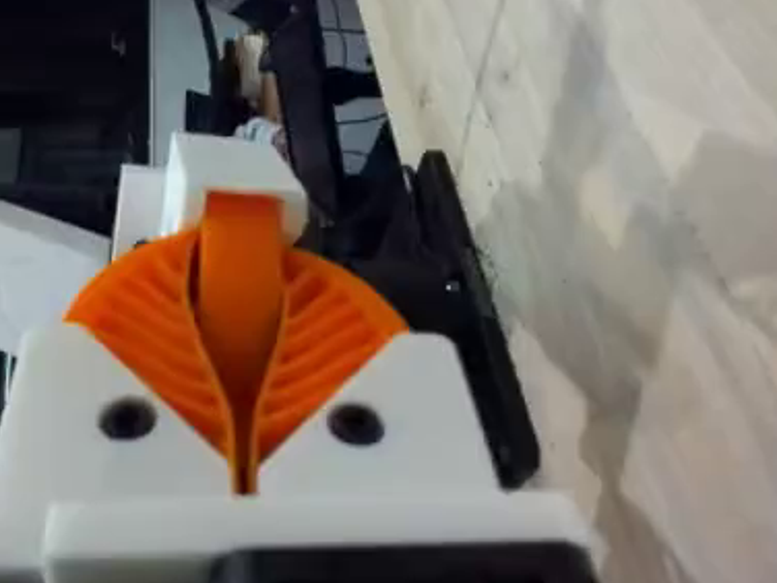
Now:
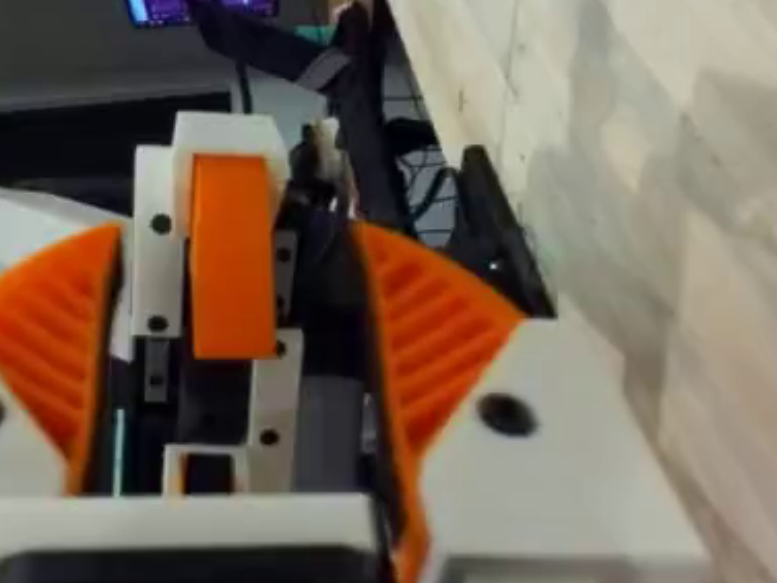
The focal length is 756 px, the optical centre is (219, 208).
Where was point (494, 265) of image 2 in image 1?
[450, 286]
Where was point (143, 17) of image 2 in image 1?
out of view
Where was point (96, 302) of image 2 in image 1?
on the gripper
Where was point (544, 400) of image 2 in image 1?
on the gripper
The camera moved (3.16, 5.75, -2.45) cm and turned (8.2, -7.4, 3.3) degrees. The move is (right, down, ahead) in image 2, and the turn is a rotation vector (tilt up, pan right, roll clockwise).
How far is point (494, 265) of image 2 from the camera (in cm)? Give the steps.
Same point in image 1: (450, 286)
Lens distortion: small
Corrected for the turn = (450, 286) rotated by (-8.2, 7.4, -3.3) degrees = (577, 387)
Parallax in y = 387 - 265 = 122 px
Pixels from centre = 387 - 208 = 179 px
Depth = (focal length × move down - pixels from centre × move ahead) / parallax = (756 × 5.75 - 179 × (-2.45)) / 122 = (4347 - (-438.55)) / 122 = 4785.55 / 122 = 39.2 cm
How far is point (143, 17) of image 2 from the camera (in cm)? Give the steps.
Same point in image 1: out of view, so can't triangulate
Depth by eye ≈ 151.4 cm
